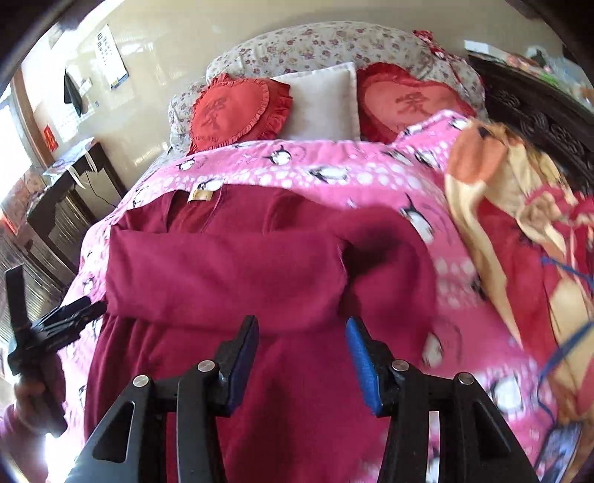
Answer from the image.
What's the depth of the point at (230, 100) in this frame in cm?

55.7

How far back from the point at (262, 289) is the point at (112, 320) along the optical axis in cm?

6.7

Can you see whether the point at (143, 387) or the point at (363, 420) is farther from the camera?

point at (363, 420)

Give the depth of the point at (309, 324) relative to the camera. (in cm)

17.7

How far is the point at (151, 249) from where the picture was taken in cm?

27.4

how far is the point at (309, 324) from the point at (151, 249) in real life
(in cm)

24.6

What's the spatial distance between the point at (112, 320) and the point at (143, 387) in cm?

32.0

